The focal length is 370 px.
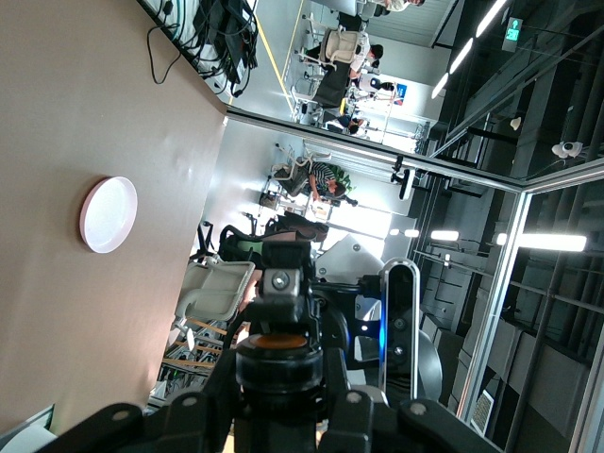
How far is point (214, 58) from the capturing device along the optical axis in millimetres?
1139

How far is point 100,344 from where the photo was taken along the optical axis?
968 millimetres

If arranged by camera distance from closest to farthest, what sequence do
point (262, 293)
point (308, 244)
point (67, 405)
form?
1. point (262, 293)
2. point (308, 244)
3. point (67, 405)

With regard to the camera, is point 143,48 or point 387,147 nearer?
point 143,48

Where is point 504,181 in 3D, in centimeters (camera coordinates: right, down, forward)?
(70.6, -17.3, 128.7)

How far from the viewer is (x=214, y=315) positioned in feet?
6.826

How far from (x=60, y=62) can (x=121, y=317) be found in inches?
26.86

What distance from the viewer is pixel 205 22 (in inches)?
40.51

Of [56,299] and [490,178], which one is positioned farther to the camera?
[490,178]

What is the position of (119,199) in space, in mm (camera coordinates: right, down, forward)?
(-438, -73, 859)

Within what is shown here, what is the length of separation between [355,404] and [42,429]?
96.1 centimetres

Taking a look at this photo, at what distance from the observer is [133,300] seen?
1.076 meters

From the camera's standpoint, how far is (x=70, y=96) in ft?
2.166

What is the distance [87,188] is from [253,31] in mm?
815

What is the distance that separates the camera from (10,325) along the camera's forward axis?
663 millimetres

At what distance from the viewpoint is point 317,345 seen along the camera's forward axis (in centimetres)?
16.3

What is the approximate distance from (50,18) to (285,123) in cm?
85.9

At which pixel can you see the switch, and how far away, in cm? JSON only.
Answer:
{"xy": [281, 343], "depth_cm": 16.4}
